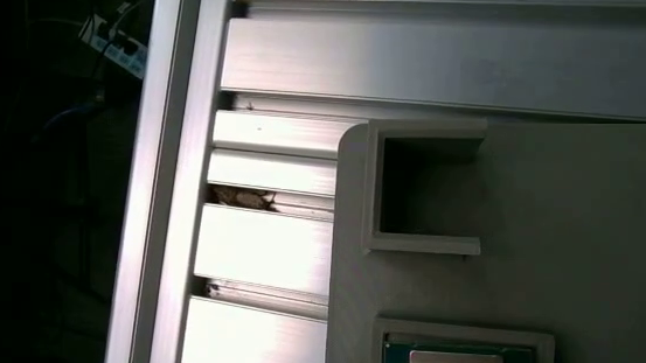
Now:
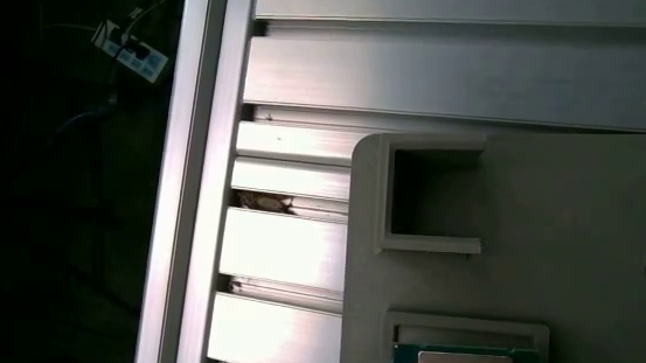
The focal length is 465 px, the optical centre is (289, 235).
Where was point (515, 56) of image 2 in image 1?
[516, 39]
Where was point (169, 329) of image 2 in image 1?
[141, 336]
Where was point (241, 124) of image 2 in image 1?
[218, 113]
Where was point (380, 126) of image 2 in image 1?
[371, 116]
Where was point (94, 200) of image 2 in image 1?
[80, 198]
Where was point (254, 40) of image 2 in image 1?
[232, 22]
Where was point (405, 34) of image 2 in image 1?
[397, 15]
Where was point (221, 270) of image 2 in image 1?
[196, 271]
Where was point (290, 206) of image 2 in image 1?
[272, 202]
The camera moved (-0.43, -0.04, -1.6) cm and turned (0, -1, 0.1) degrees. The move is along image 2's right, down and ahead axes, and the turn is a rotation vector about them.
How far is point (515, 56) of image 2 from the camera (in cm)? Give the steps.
In image 1: (516, 39)
Lens distortion: small
Corrected for the turn = (516, 39) rotated by (0, 1, -0.1) degrees = (526, 37)
Disparity in y = 37 - 56 = -19 px
Pixels from centre = 37 - 235 = -198 px
Depth = (focal length * move down - pixels from centre * move ahead) / disparity = (465 * (-0.04) - (-198) * (-1.6)) / (-19) = (-18.6 - 316.8) / (-19) = -335.4 / (-19) = 17.7 cm
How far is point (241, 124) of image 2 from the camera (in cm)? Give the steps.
In image 1: (218, 113)
Lens distortion: small
Corrected for the turn = (218, 113) rotated by (0, 1, -0.1) degrees = (226, 113)
Disparity in x = 226 - 241 = -15 px
Pixels from centre = 226 - 289 = -63 px
Depth = (focal length * move right - pixels from centre * move ahead) / disparity = (465 * (-0.43) - (-63) * (-1.6)) / (-15) = (-199.95 - 100.8) / (-15) = -300.75 / (-15) = 20.1 cm
